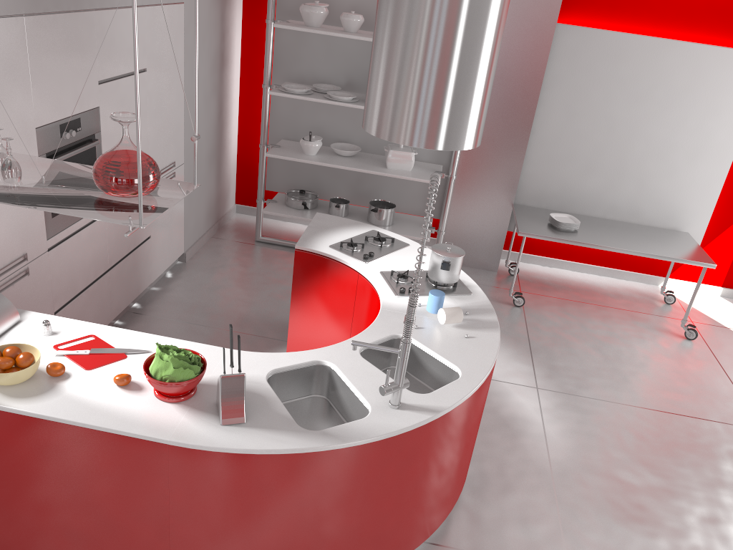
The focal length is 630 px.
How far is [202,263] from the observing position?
17.6 feet

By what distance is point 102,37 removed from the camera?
11.6ft

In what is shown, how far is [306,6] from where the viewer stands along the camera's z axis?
16.1ft

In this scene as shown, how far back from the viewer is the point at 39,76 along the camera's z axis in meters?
3.05

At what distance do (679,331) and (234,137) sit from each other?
4.37m

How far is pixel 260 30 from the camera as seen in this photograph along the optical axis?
5.74 metres

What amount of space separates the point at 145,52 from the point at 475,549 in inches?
138

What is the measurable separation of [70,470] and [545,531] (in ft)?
7.34

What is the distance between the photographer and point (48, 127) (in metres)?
3.19

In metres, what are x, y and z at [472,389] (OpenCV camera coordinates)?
(0.45, 0.48, 2.68)

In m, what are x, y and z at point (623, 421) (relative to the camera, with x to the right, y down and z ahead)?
(1.66, 0.95, 4.11)

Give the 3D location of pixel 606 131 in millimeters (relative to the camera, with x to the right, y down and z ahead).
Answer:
(2038, -1218, 5387)

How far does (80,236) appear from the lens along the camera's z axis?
3.66 metres

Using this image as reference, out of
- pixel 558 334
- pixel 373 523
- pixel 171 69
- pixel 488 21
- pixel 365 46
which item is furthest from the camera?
pixel 365 46

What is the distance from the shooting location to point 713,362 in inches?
195

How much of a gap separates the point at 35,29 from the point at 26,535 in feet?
7.29

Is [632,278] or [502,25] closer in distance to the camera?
[502,25]

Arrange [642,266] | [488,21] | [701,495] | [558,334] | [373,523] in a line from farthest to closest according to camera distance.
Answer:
[642,266] > [558,334] > [701,495] > [488,21] > [373,523]

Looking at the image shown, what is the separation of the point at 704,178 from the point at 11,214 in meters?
5.21

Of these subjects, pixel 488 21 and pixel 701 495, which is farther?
pixel 701 495

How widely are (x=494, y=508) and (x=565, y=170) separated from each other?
331cm

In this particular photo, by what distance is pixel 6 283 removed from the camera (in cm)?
307
